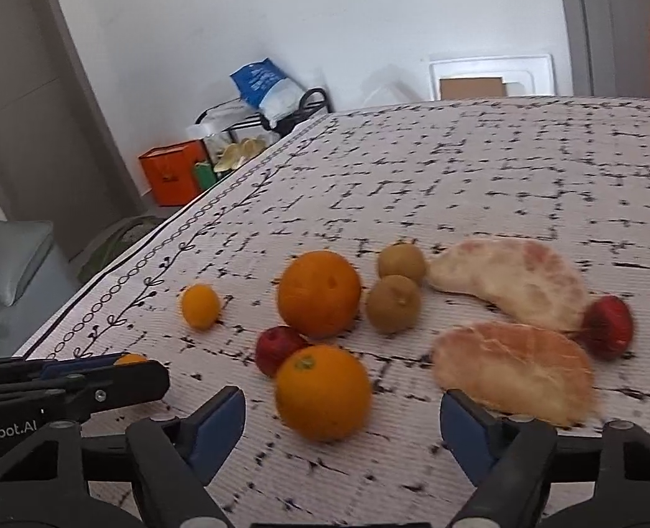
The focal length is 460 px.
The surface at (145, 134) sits 2.511 m from the camera.
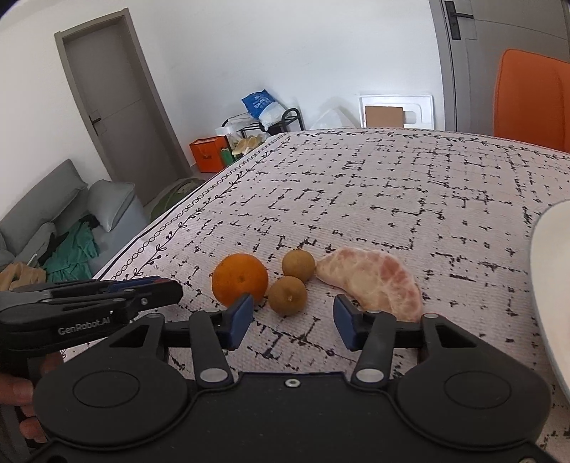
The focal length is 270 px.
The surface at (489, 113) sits 1.024 m from the camera.
